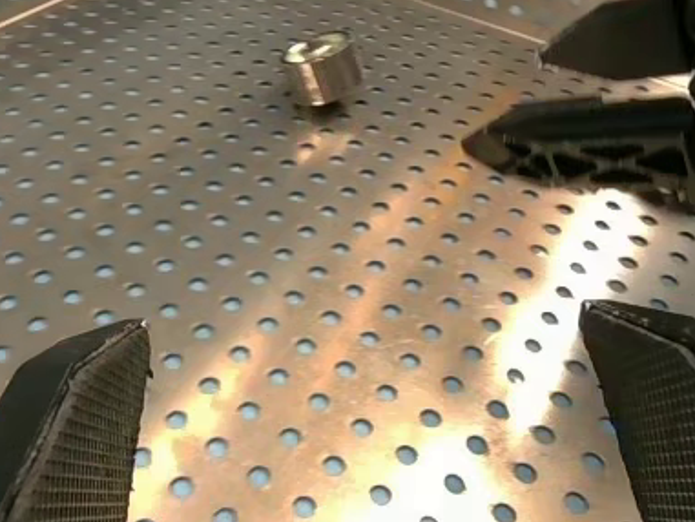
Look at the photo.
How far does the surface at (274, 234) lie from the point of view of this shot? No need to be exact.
0.30m

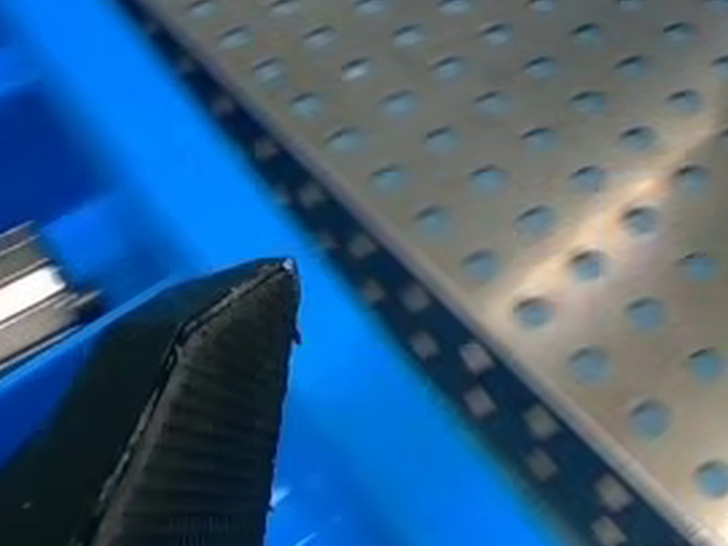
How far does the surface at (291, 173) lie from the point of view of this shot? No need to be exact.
0.29m

